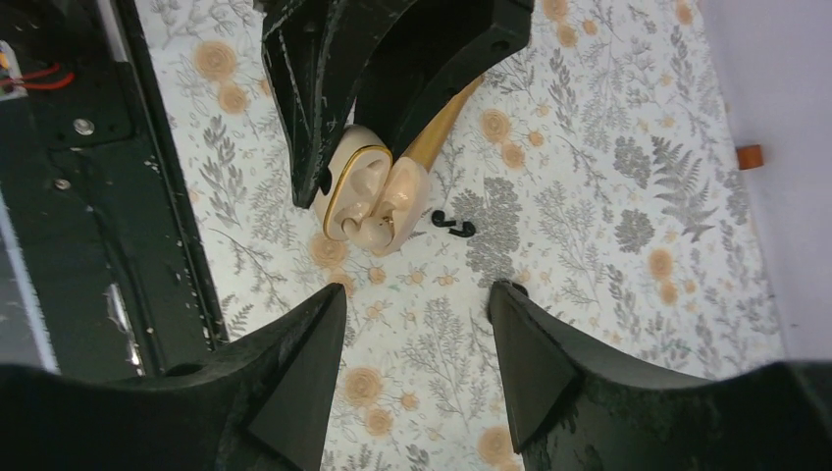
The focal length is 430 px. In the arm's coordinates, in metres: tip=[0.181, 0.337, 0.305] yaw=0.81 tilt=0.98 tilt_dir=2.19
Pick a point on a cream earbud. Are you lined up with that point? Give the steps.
Cream earbud: at (368, 233)
Where the gripper would land if lowered vertically: (343, 279)
Gap right in the image ≈ -0.011 m, after correcting for the viewing angle (in raw pixels, the point is right of the landing spot)
Gap up in the image ≈ 0.026 m
Image right, in the arm's axes = (cos(yaw), sin(yaw)) = (cos(0.81), sin(0.81)) = (0.689, 0.724)
Image up, in the arm's axes = (-sin(yaw), cos(yaw)) = (-0.724, 0.689)
Move = gap right × image right + gap up × image up = -0.011 × (0.689, 0.724) + 0.026 × (-0.724, 0.689) = (-0.026, 0.010) m
Target = tip + move = (0.181, 0.337) + (-0.026, 0.010) = (0.155, 0.347) m
Distance to move = √((-0.026)² + 0.010²) = 0.028 m
Lined up (within 0.02 m)? 0.028 ≥ 0.02, so no
